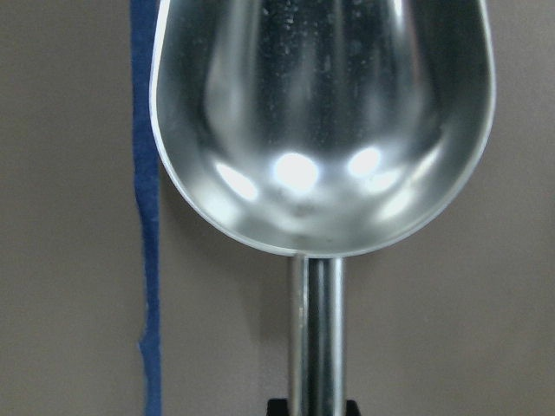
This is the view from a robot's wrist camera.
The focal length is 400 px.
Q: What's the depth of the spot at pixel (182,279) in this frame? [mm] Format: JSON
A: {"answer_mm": 169}
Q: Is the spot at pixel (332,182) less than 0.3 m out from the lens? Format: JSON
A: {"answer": true}
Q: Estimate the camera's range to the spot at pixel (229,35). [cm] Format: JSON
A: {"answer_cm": 13.7}
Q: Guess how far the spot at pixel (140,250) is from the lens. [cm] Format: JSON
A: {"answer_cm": 16.5}
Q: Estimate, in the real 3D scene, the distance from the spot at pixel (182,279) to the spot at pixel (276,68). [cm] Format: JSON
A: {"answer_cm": 9.3}
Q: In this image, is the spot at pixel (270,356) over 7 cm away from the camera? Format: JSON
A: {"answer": true}
